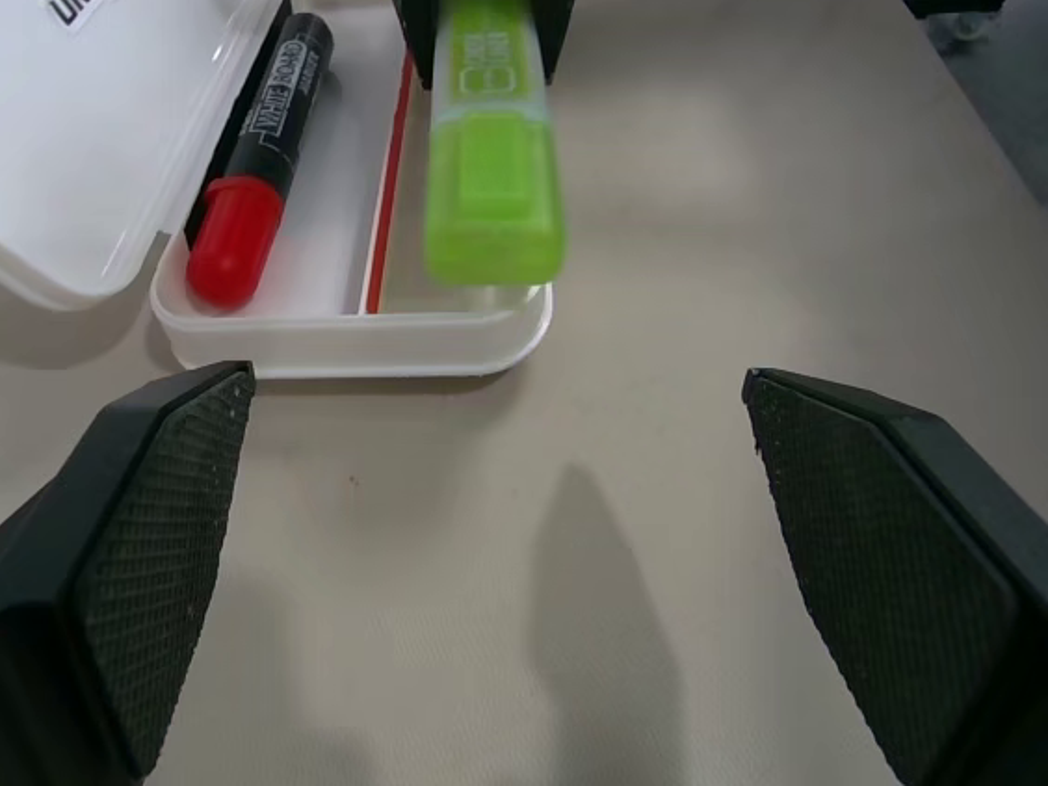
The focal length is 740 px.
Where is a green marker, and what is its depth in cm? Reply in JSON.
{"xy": [493, 218], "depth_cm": 11.5}
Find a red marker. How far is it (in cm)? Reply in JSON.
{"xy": [244, 201], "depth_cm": 16.7}
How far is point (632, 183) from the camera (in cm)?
18.9
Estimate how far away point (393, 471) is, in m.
0.143
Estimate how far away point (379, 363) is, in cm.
14.1
